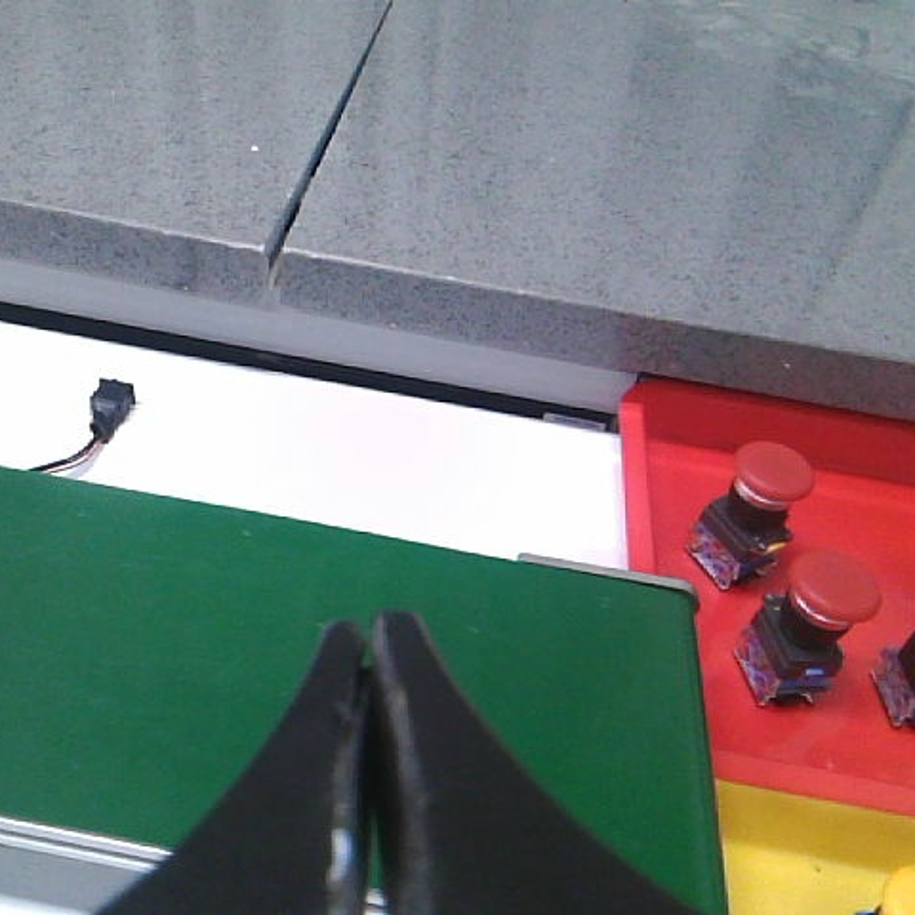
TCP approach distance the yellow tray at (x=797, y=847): 0.214 meters
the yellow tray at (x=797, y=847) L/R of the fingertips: right
